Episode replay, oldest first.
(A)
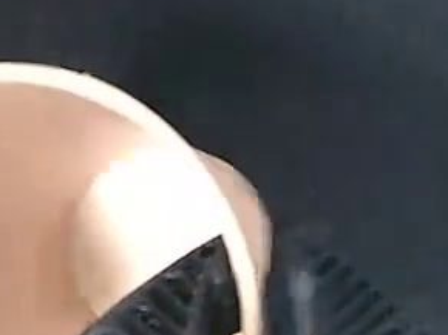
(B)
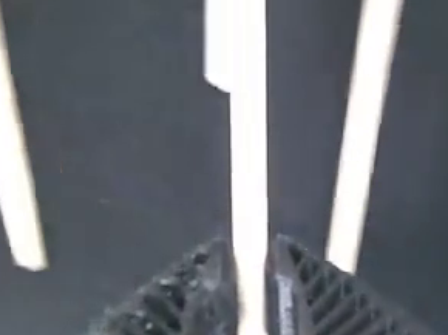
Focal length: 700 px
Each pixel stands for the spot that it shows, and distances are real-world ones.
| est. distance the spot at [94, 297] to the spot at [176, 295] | 7.3cm |
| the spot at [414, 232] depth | 19.8cm |
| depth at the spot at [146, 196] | 18.2cm |
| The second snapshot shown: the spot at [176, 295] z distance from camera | 11.4cm |
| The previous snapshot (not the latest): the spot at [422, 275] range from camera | 20.6cm |
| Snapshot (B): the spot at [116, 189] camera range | 18.0cm |
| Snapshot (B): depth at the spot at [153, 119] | 18.0cm |
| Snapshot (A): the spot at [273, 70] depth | 19.9cm |
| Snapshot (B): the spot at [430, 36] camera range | 19.1cm |
